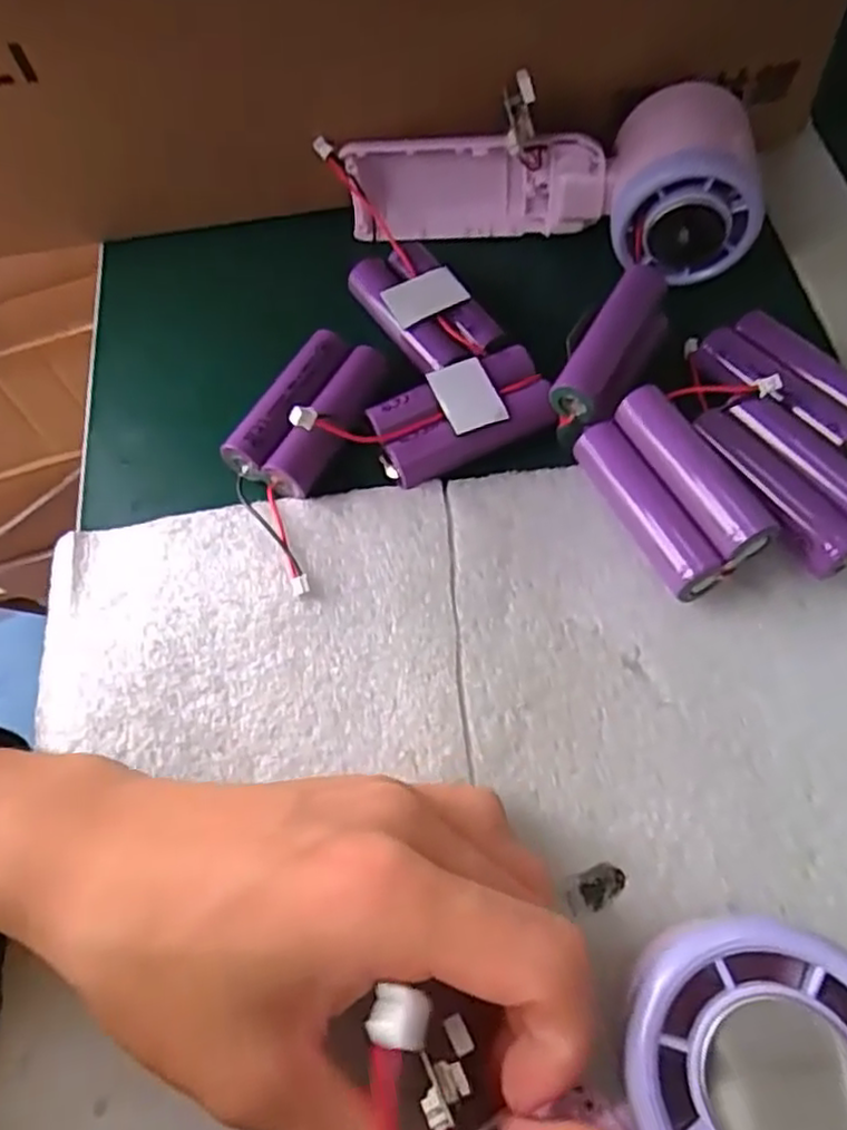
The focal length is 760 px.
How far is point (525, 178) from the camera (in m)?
0.283
